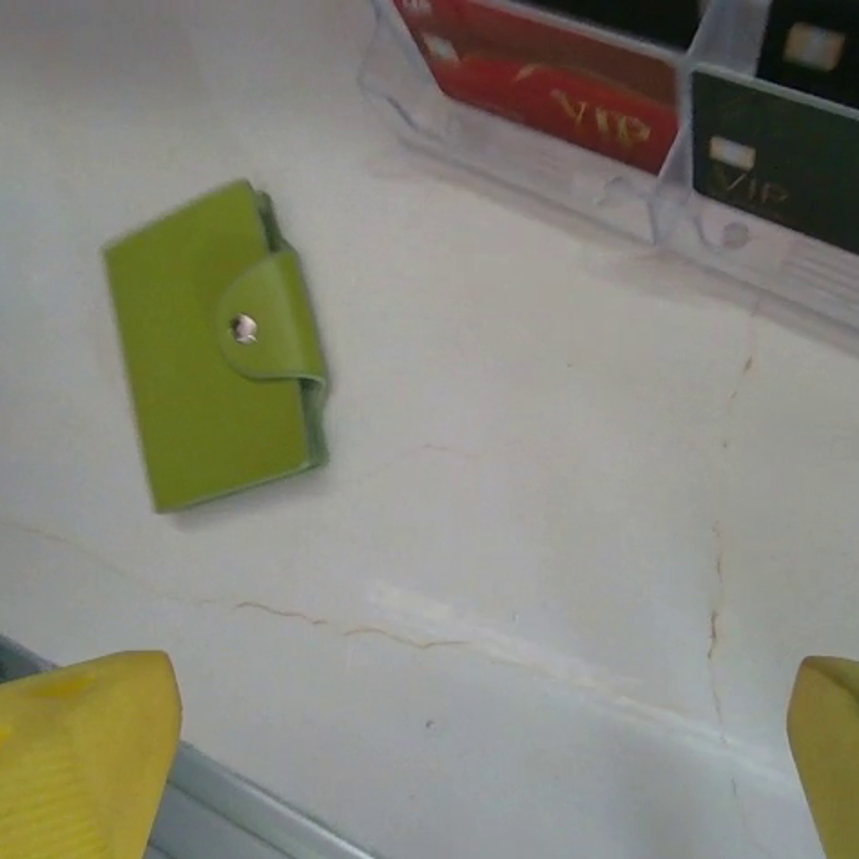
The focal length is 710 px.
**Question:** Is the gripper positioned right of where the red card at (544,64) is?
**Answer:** No.

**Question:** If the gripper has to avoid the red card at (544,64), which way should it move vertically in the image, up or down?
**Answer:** down

